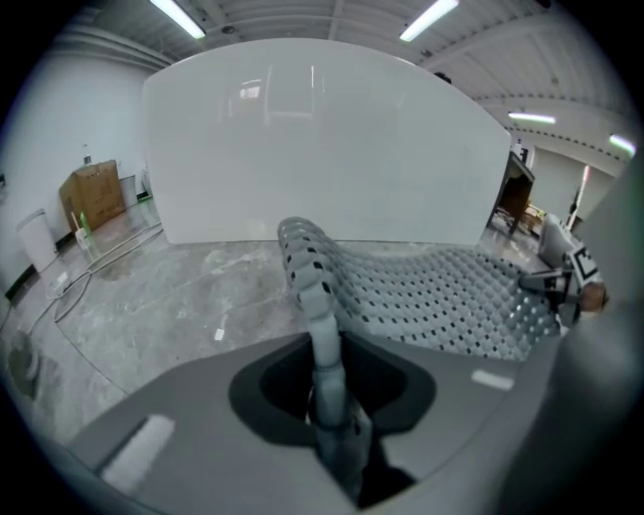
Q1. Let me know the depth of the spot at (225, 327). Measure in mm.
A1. 204

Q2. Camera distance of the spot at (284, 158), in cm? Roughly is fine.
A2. 32

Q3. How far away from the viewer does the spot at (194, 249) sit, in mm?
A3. 372

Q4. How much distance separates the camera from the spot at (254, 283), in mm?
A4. 292

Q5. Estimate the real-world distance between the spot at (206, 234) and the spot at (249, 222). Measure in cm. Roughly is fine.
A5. 16

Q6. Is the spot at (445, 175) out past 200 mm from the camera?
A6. yes

